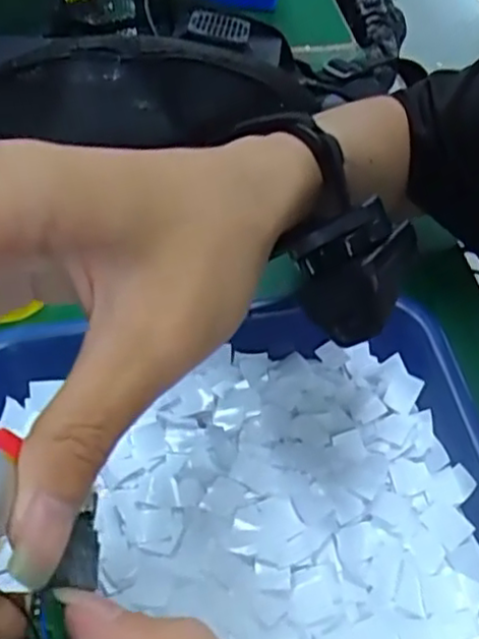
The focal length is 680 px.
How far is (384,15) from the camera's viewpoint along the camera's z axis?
1041mm

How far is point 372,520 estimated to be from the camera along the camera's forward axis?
298 mm

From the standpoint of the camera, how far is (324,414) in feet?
1.12

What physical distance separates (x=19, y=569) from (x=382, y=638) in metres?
0.19

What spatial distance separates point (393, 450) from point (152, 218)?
210mm

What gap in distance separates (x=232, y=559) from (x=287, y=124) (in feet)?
0.57

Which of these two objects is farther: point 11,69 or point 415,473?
point 11,69

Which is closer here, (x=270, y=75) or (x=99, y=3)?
(x=270, y=75)

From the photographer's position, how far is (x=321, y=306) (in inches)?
9.75

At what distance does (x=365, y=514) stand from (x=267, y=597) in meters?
0.06

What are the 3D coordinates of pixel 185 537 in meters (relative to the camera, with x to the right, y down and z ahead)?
(-0.023, 0.092, 0.284)

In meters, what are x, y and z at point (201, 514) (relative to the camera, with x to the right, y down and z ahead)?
(-0.016, 0.085, 0.291)

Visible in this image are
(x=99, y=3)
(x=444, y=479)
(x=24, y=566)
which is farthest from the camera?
(x=99, y=3)

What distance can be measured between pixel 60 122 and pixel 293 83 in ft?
0.54

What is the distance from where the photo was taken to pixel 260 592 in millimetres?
274

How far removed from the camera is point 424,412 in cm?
33.7

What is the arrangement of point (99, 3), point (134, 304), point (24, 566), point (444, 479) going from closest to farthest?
point (24, 566), point (134, 304), point (444, 479), point (99, 3)

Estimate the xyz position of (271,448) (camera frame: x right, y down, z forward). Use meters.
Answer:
(0.015, 0.062, 0.324)

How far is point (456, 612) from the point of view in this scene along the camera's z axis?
0.924 ft

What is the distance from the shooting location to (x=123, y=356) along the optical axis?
157mm

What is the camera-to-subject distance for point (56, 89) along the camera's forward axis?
0.45 m

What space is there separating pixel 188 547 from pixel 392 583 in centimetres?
8.9
